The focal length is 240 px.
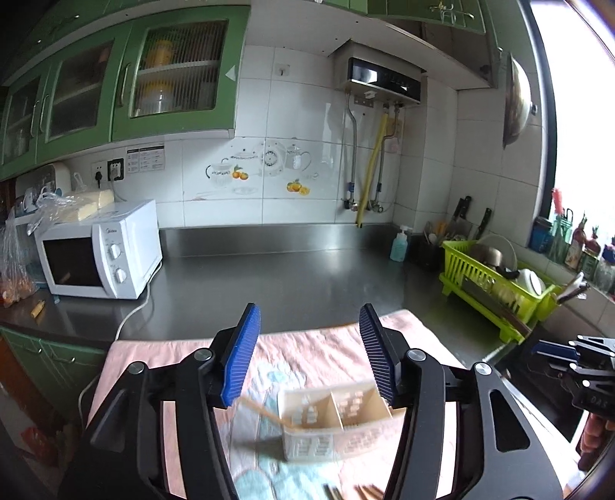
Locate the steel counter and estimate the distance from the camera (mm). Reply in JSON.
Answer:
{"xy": [288, 281], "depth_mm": 789}

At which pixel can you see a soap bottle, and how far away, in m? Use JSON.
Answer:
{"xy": [400, 244], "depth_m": 1.006}

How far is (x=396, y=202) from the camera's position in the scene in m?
1.113

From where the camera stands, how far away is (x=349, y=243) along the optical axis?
1120 mm

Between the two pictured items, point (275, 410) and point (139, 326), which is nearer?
point (275, 410)

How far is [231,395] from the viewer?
6.8cm

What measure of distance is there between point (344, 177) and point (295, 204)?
0.254 meters

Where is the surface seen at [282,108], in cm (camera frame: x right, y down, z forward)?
(-11.1, -55.7, 82.1)

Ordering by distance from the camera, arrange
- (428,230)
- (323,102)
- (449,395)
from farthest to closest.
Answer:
(428,230), (323,102), (449,395)

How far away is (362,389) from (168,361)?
386 millimetres

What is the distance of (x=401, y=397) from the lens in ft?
0.209

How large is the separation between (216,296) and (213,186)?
0.449 metres

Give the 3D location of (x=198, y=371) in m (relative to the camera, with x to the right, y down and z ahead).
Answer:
(-0.038, 0.042, 0.067)

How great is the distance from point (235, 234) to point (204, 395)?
0.926 m

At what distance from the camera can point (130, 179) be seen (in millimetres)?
721

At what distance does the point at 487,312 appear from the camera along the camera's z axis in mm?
558

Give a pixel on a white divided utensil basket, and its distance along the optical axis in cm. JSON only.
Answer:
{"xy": [334, 423], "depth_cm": 22.9}

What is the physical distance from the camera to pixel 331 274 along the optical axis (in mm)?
863

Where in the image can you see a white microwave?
(100, 254)

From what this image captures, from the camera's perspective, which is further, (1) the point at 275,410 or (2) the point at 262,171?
(2) the point at 262,171

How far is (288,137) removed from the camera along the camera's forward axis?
0.878 meters
